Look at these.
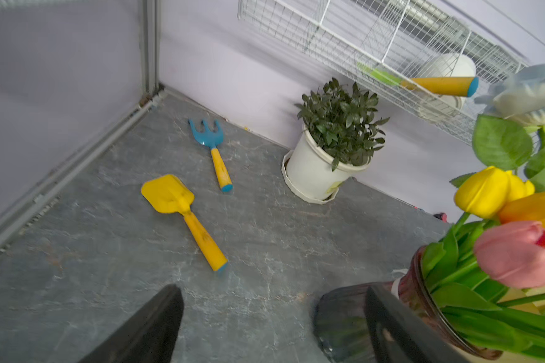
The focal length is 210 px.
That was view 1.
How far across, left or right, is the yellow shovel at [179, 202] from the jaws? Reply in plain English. About 155mm to the left, I think.
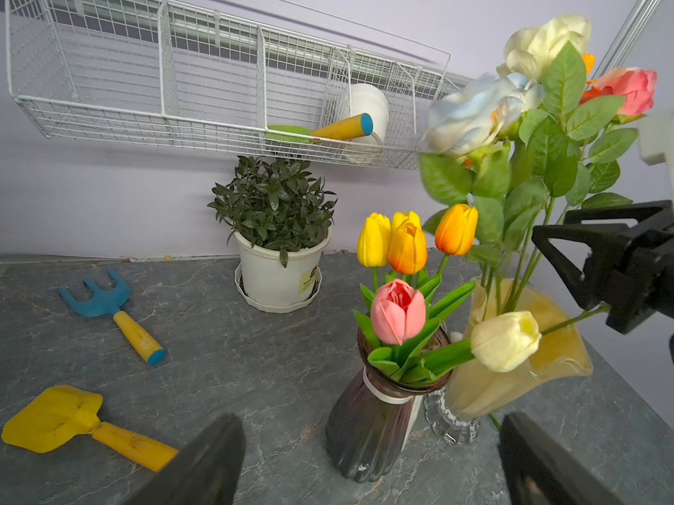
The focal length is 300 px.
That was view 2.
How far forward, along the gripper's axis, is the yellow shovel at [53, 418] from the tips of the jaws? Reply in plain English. Close to 162mm.
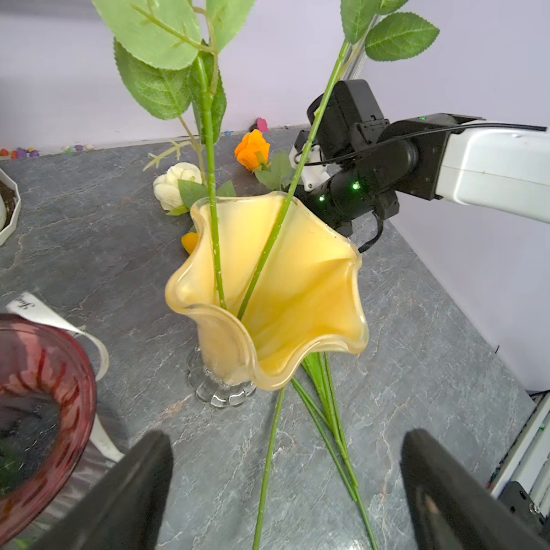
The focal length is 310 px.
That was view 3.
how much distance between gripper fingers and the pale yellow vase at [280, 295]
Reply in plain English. About 193mm from the pale yellow vase at [280, 295].
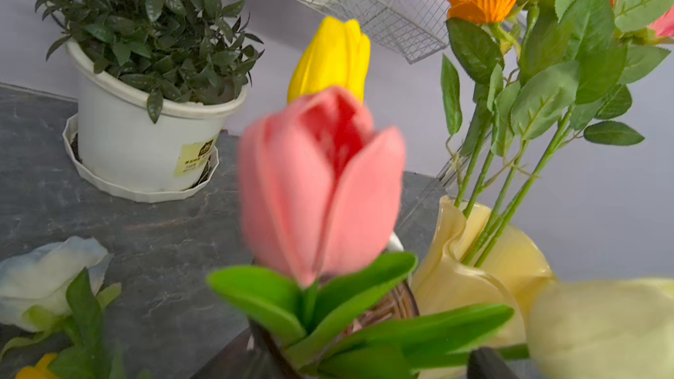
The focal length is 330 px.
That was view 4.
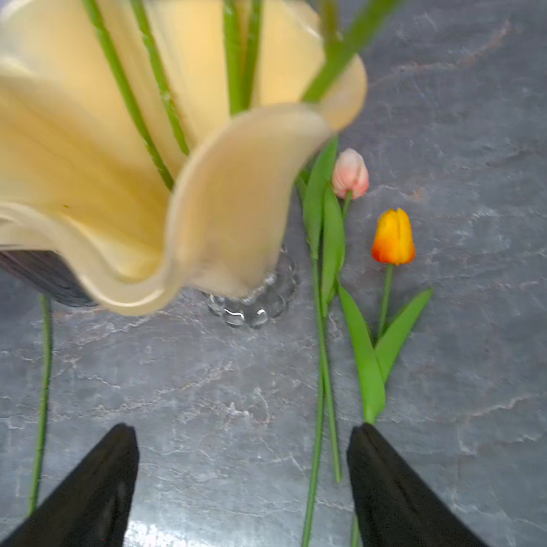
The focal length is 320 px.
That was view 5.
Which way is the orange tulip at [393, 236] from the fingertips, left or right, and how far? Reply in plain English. Something like 124mm to the right.
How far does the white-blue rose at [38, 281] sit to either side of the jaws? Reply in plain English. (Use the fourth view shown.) Something like 229mm to the left.
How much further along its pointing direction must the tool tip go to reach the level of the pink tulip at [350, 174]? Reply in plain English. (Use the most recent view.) Around 232mm to go.
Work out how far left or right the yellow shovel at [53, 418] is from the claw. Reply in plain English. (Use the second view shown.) 355mm to the left, roughly.
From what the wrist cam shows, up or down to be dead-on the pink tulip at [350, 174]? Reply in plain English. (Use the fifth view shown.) That's a move up.
